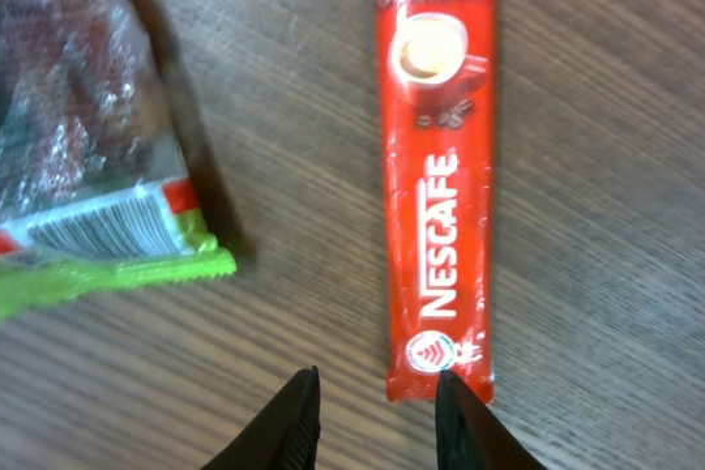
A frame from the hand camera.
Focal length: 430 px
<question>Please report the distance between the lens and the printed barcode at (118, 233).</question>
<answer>roughly 10.8 cm</answer>
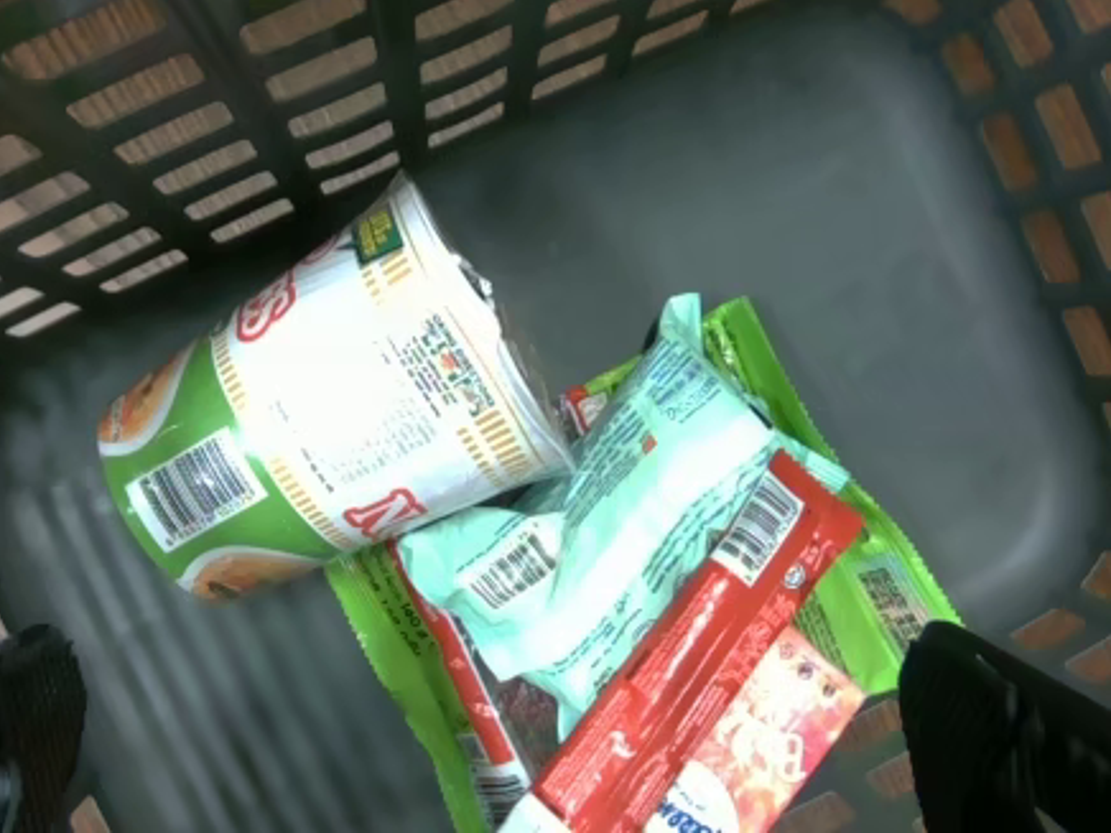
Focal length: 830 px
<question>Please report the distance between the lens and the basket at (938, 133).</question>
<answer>roughly 27.7 cm</answer>
